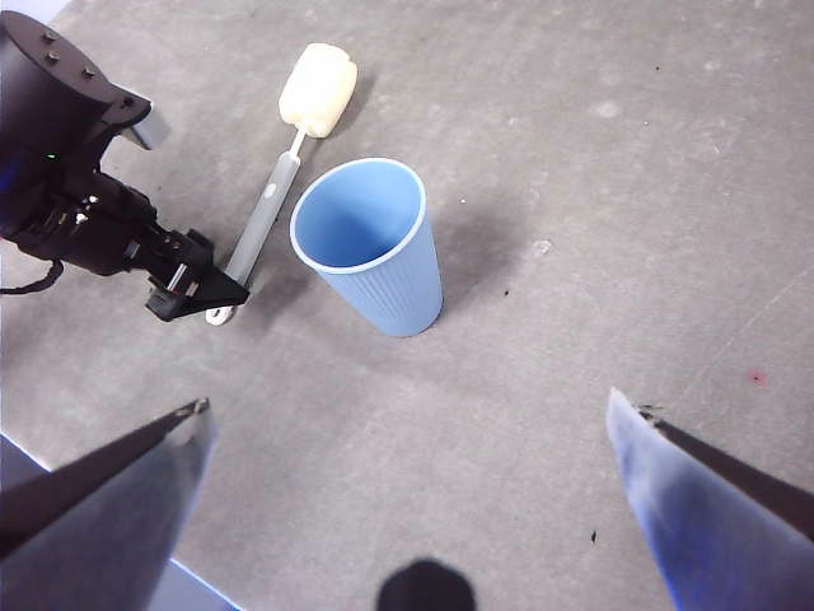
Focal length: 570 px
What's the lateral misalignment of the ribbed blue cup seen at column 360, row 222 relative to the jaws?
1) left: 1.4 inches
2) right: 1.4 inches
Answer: 1)
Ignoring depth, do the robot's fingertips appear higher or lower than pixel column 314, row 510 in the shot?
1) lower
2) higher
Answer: 2)
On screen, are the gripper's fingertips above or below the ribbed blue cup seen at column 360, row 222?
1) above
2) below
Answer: 2)
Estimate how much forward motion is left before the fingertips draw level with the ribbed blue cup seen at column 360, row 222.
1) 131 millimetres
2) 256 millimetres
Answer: 2)
